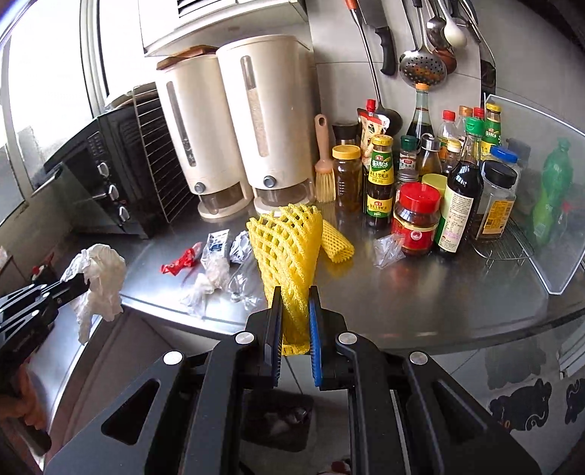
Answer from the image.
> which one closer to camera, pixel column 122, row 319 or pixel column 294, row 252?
pixel column 294, row 252
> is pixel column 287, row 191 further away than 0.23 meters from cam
yes
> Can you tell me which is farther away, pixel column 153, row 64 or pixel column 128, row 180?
pixel column 153, row 64
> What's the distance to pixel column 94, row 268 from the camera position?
~0.134 meters
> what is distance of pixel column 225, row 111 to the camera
~0.444 meters
